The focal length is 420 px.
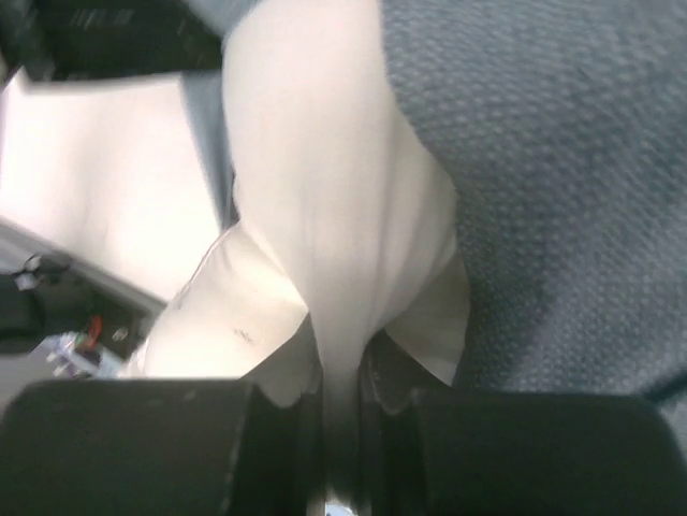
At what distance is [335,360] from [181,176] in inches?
16.42

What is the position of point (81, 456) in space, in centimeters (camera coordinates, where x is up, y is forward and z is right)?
(-1.4, 3.1, -2.0)

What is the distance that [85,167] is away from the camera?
52.8 centimetres

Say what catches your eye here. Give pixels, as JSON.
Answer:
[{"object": "pillow", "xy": [333, 269]}, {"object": "pillowcase", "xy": [558, 194]}]

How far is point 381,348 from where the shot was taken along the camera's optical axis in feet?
0.321

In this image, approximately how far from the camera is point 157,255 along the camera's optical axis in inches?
18.85

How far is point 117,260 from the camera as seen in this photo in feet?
1.670

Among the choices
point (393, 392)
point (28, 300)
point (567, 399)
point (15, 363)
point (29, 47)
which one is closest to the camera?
point (567, 399)

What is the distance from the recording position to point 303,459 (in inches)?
2.32

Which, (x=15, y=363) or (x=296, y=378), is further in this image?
(x=15, y=363)

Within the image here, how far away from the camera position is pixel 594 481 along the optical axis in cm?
2.9

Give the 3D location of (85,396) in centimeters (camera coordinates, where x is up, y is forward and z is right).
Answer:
(-1.1, 3.4, -2.1)

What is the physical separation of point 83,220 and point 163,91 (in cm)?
20.7

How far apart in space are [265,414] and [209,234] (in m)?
0.423

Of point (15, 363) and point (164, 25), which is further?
point (15, 363)

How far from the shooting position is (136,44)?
0.181 meters

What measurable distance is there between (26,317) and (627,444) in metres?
0.530

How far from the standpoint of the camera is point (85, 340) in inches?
20.73
